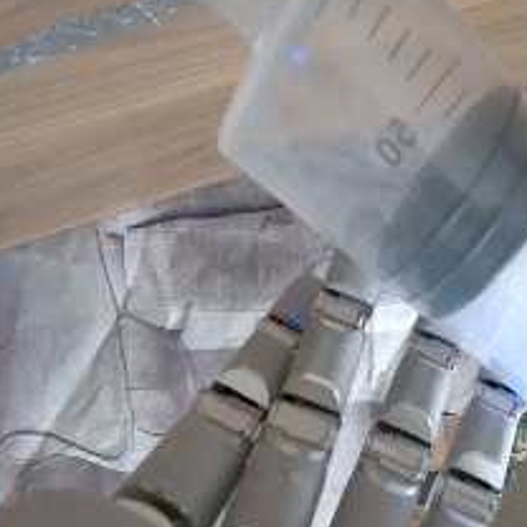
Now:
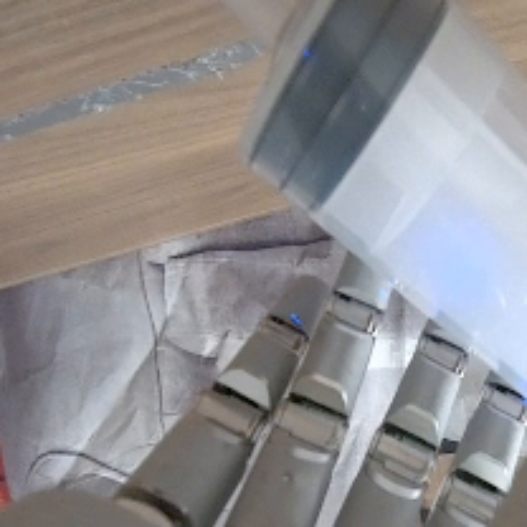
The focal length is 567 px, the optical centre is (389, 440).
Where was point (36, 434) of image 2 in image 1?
[0, 415]
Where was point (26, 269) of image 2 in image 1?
out of view
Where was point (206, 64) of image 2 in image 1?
[141, 9]
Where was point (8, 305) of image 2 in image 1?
out of view
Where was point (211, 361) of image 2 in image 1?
[176, 333]
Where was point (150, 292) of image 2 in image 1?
[110, 264]
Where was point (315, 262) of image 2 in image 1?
[278, 228]
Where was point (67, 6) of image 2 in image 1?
out of view
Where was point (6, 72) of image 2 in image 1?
out of view
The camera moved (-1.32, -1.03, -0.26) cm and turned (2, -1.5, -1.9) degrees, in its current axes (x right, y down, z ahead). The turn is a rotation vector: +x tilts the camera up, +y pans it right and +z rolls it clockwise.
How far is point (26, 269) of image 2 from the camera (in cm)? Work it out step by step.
Match in image 1: out of view, so can't triangulate
Estimated depth ≈ 50.8 cm
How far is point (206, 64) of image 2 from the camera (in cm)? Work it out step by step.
Match in image 1: (141, 9)
Lens distortion: small, but non-square pixels can throw off triangulation
Estimated depth ≈ 26.9 cm
